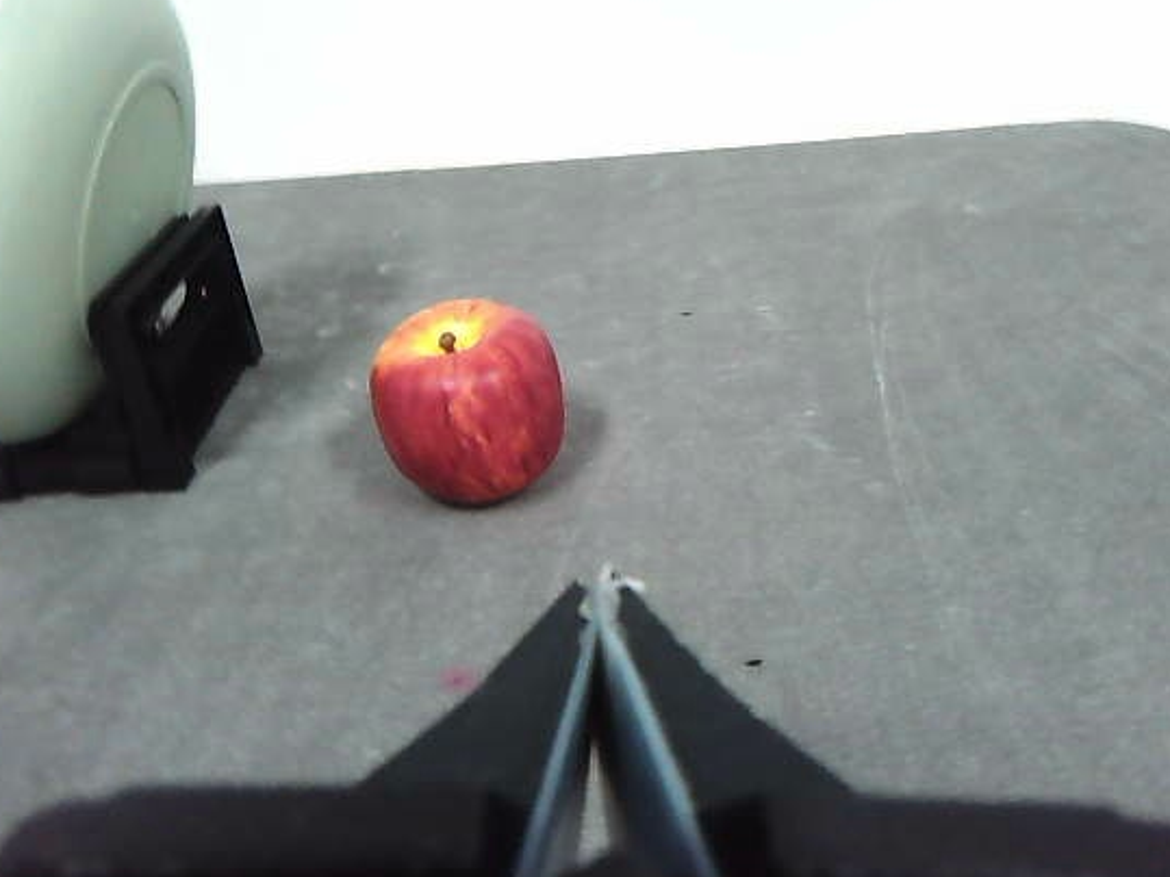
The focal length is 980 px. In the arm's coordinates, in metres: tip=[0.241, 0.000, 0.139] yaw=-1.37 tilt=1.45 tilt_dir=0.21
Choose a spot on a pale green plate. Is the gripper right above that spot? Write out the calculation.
Pale green plate: pixel (61, 179)
Where the gripper would land: below the image
Offset right in the image: about -0.180 m
Offset up in the image: about 0.225 m
Image right, in the arm's axes = (cos(yaw), sin(yaw)) = (cos(-1.37), sin(-1.37)) = (0.199, -0.980)
Image up, in the arm's axes = (-sin(yaw), cos(yaw)) = (0.980, 0.199)
Move = offset right * image right + offset up * image up = -0.180 * (0.199, -0.980) + 0.225 * (0.980, 0.199) = (0.185, 0.221) m
New position = tip + move = (0.241, 0.000) + (0.185, 0.221) = (0.426, 0.221) m
Distance to move = sqrt(0.185^2 + 0.221^2) = 0.288 m
Lined up (within 0.02 m)? 0.288 >= 0.02, so no
